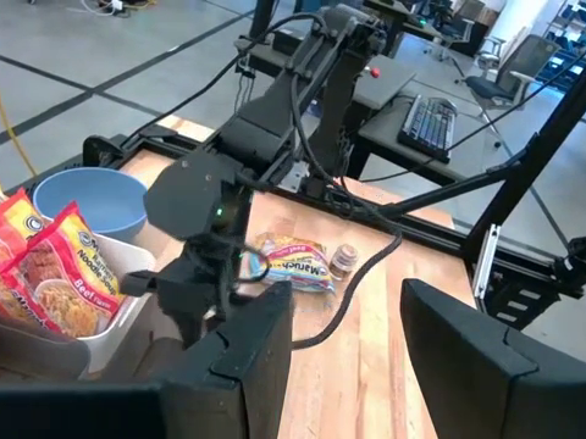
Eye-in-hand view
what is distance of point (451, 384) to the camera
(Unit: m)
About 0.076 m from the camera.
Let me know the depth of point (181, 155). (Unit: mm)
The depth is 821 mm.
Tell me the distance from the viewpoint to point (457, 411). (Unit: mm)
That's 73 mm.
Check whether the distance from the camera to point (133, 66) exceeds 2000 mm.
yes
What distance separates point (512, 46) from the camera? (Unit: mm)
Looks like 4337 mm.
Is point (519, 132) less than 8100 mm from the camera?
yes
